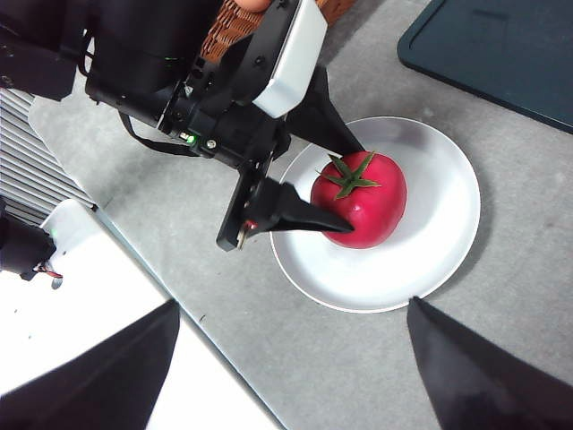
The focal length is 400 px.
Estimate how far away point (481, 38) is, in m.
0.388
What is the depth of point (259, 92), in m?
0.198
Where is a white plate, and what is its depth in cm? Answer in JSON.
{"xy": [374, 279], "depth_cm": 34.2}
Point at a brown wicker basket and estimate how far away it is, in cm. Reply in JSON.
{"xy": [235, 22], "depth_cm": 53.9}
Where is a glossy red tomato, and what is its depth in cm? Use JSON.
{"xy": [361, 187], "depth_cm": 29.3}
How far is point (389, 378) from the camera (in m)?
0.312
